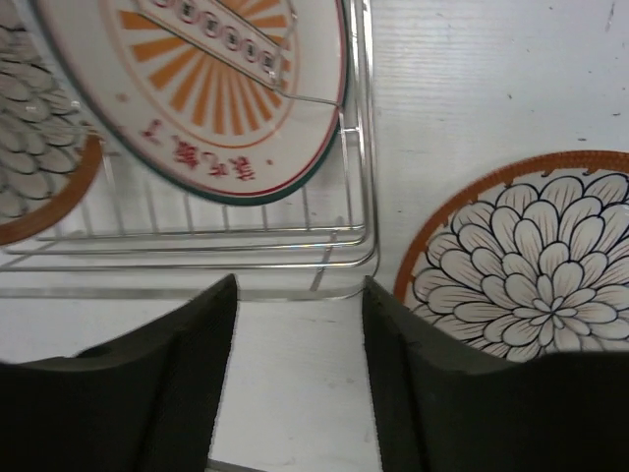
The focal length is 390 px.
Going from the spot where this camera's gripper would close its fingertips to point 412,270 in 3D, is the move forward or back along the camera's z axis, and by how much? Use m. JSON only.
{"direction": "forward", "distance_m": 0.121}

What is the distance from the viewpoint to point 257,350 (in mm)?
322

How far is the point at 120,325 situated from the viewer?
0.348m

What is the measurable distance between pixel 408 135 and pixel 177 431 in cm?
22.8

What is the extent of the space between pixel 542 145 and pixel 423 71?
0.089 meters

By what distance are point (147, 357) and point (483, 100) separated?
9.79 inches

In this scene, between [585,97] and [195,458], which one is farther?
[585,97]

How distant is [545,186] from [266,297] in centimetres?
21.3

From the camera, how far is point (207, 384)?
11.0 centimetres

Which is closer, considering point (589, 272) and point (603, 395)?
point (603, 395)

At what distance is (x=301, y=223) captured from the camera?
29.0 cm

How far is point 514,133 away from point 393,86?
0.274 ft

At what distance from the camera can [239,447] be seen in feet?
1.144

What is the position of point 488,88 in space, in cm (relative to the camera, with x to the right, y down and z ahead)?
(11.1, -9.8, 24.3)

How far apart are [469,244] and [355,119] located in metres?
0.115

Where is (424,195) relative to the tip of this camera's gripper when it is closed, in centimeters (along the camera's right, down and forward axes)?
(8.2, -4.9, 11.6)

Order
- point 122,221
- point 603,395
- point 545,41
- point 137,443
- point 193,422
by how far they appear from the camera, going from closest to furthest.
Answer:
point 603,395 → point 137,443 → point 193,422 → point 545,41 → point 122,221

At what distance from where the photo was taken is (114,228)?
0.328 meters

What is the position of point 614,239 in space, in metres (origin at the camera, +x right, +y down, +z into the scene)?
(0.185, -0.002, 0.235)

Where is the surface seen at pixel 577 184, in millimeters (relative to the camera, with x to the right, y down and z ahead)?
(164, -36, 238)

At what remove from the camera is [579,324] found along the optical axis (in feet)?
0.836

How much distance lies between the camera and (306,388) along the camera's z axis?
1.049 ft

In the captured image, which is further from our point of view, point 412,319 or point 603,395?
point 412,319

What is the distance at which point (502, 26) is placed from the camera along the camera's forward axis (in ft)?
0.767

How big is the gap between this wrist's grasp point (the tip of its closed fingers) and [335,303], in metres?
0.153

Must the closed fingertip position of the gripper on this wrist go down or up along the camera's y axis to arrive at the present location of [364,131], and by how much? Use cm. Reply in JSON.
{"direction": "up", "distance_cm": 9.3}

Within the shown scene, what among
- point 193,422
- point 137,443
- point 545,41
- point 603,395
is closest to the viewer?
point 603,395
